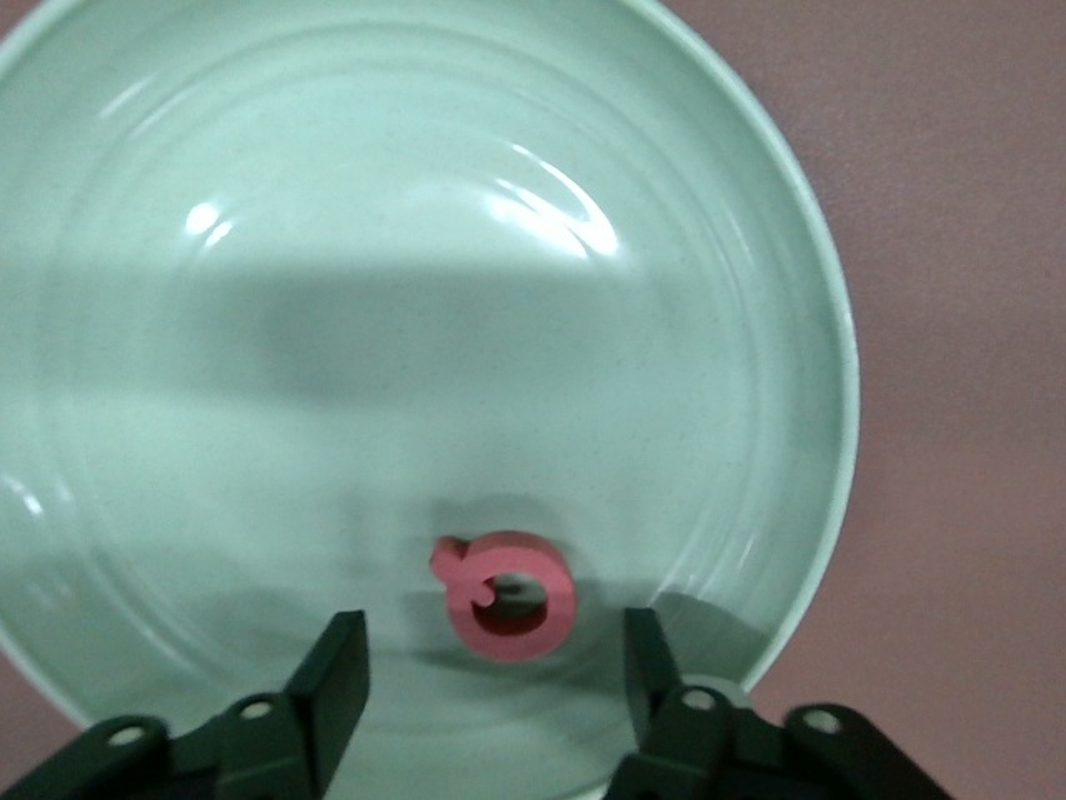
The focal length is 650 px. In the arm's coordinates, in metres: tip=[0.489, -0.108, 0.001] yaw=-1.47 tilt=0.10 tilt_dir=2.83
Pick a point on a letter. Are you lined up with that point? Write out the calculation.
Letter: pixel (508, 599)
Spot straight below the gripper: (494, 637)
Gap right in the image ≈ 0.004 m
Gap up in the image ≈ 0.012 m
Image right, in the arm's axes = (cos(yaw), sin(yaw)) = (cos(-1.47), sin(-1.47)) = (0.101, -0.995)
Image up, in the arm's axes = (-sin(yaw), cos(yaw)) = (0.995, 0.101)
Move = gap right · image right + gap up · image up = 0.004 · (0.101, -0.995) + 0.012 · (0.995, 0.101) = (0.012, -0.003) m
Goal = tip + move = (0.489, -0.108) + (0.012, -0.003) = (0.501, -0.111) m
Length of the move = √(0.012² + (-0.003)²) = 0.012 m
Lined up (within 0.02 m)? 0.012 < 0.02, so yes
